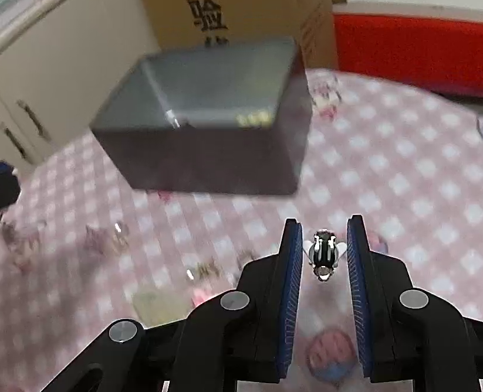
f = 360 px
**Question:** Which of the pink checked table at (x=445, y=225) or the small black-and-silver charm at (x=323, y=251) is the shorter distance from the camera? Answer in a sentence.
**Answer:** Checking the pink checked table at (x=445, y=225) against the small black-and-silver charm at (x=323, y=251), the one with less depth is the small black-and-silver charm.

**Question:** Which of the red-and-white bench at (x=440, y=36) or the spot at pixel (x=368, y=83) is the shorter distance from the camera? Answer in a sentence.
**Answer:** Between the red-and-white bench at (x=440, y=36) and the spot at pixel (x=368, y=83), the one that comes first in depth is the spot at pixel (x=368, y=83).

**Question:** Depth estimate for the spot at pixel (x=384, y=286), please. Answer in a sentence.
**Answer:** As far as I can tell, the spot at pixel (x=384, y=286) is 8.6 centimeters from the camera.

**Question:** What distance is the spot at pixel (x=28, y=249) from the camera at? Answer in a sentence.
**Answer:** Seen from the camera, the spot at pixel (x=28, y=249) lies at a depth of 29.3 centimeters.

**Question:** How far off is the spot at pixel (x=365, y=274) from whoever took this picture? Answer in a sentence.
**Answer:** As far as I can tell, the spot at pixel (x=365, y=274) is 8.8 centimeters from the camera.

